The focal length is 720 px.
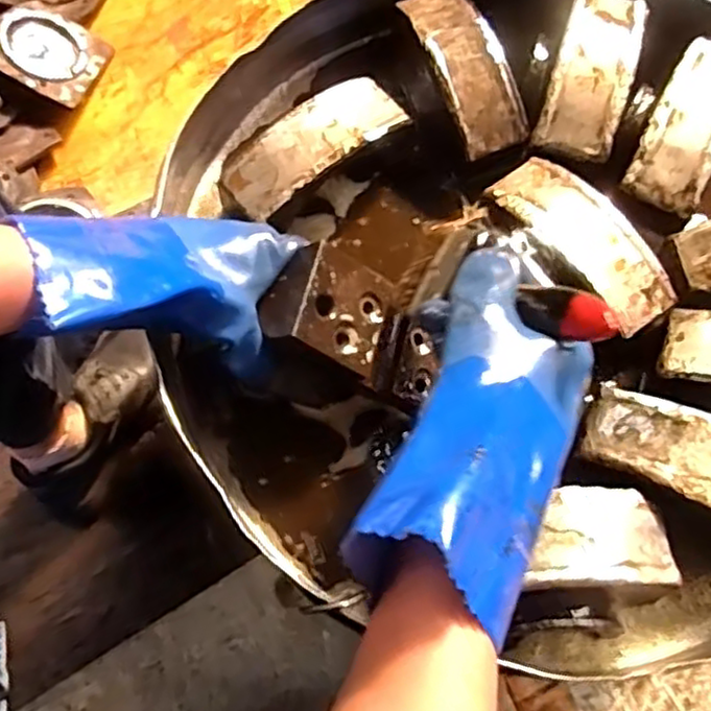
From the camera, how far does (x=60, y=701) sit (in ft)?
2.526

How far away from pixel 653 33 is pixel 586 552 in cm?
44.3

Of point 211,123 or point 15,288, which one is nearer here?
point 15,288

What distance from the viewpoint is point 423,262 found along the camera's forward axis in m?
0.500

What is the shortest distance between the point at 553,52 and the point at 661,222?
0.173 m

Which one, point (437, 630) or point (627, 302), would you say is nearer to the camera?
point (437, 630)

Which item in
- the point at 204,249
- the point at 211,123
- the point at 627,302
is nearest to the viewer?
the point at 204,249

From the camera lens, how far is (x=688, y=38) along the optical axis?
0.606 meters

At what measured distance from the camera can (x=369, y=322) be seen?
50.2cm

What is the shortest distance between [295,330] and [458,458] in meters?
0.186

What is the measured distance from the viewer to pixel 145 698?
77.3 centimetres

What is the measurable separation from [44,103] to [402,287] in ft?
2.571

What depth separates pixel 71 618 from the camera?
802 mm

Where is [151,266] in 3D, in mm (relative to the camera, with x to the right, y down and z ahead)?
(-123, -54, 435)

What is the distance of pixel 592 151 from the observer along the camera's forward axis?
0.587 metres

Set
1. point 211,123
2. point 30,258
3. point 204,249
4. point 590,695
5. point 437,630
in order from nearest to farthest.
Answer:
point 437,630
point 30,258
point 204,249
point 211,123
point 590,695

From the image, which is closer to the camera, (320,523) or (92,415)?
(320,523)

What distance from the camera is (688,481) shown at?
0.473 meters

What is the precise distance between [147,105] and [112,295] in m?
0.777

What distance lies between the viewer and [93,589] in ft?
2.669

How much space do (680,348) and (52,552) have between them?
70.4 cm

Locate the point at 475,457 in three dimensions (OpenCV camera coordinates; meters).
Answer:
(0.052, 0.044, 0.313)

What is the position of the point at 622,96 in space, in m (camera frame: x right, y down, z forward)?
(0.217, -0.210, 0.586)
